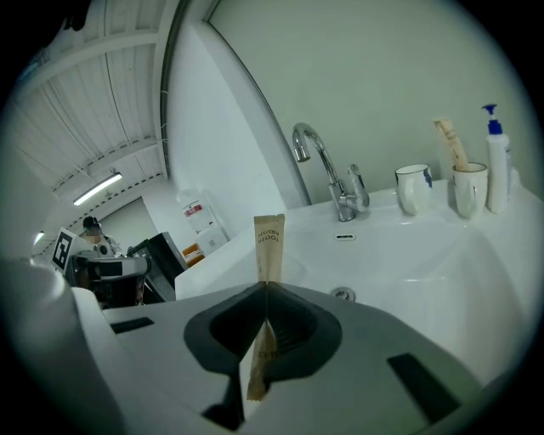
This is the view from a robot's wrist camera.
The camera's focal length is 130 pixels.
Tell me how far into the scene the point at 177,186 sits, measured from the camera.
around 276.2 cm
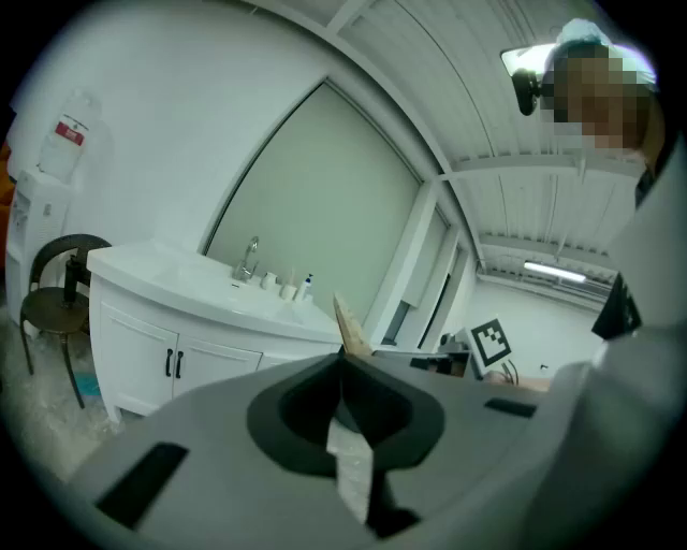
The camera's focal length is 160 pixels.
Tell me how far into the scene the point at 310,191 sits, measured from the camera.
around 111.0 cm
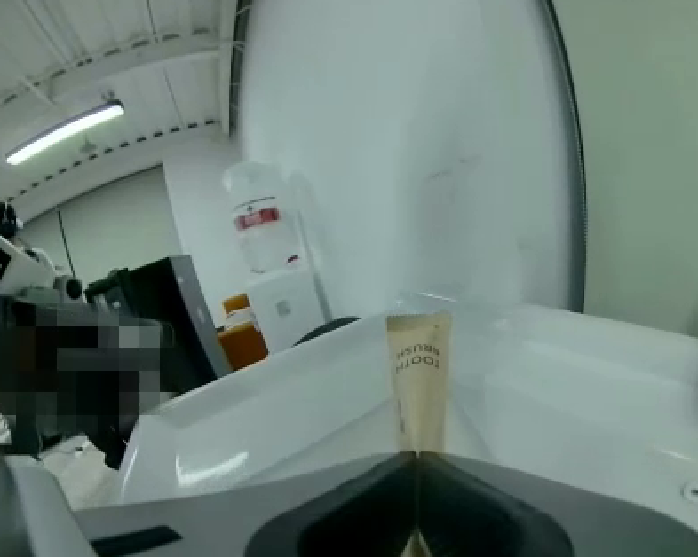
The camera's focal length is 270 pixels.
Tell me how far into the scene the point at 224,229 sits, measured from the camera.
around 356.6 cm
